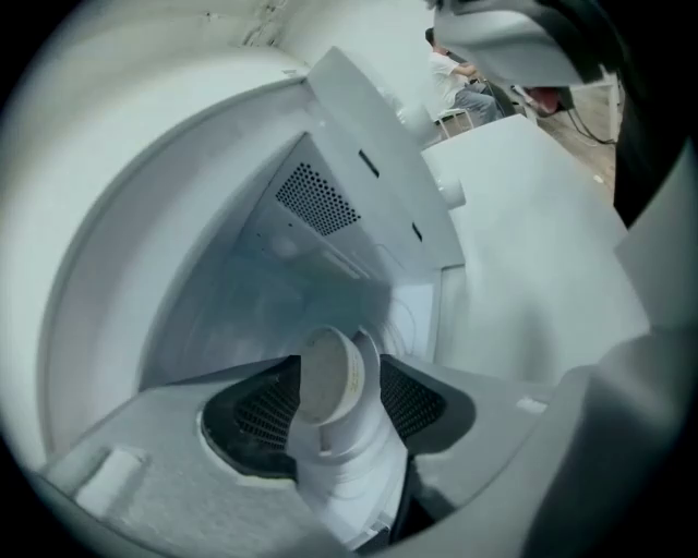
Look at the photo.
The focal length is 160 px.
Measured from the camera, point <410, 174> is 11.8 centimeters away.
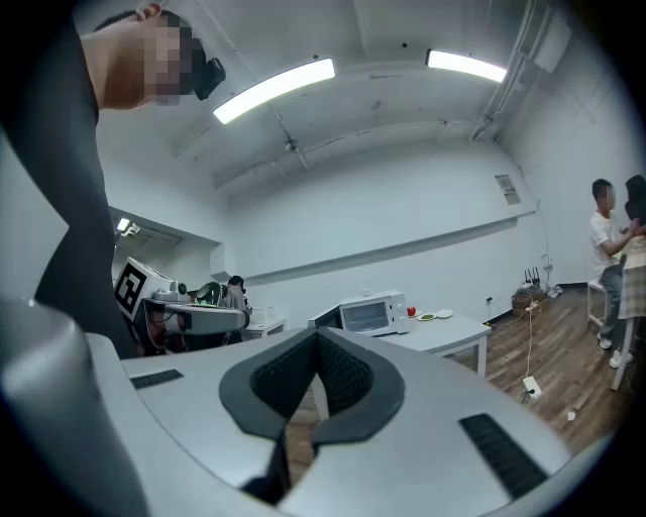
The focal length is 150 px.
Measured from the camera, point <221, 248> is 241.0 centimeters away.
